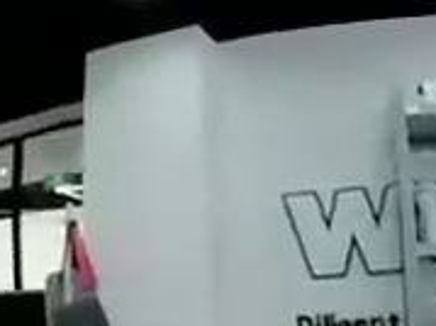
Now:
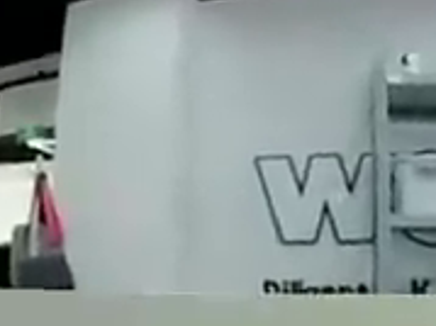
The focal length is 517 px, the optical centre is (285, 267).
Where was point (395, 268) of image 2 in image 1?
[425, 296]
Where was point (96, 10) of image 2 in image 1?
[115, 58]
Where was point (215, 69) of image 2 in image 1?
[236, 109]
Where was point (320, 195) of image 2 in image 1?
[347, 228]
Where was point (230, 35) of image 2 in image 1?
[248, 75]
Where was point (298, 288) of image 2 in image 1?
[330, 321]
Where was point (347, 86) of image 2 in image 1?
[366, 119]
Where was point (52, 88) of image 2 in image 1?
[77, 136]
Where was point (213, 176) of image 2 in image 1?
[241, 215]
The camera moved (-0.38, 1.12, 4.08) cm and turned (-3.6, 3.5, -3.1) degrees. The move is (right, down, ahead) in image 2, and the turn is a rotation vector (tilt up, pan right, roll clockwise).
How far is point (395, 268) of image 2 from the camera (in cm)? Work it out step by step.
In image 1: (425, 296)
Lens distortion: small
Corrected for the turn = (425, 296) rotated by (3.6, -3.5, 3.1) degrees = (391, 270)
Disparity in x = 391 - 395 = -4 px, too small to triangulate
Estimated depth: about 246.1 cm
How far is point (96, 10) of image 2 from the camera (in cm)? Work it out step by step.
In image 1: (115, 58)
Lens distortion: too large to triangulate
Estimated depth: about 247.9 cm
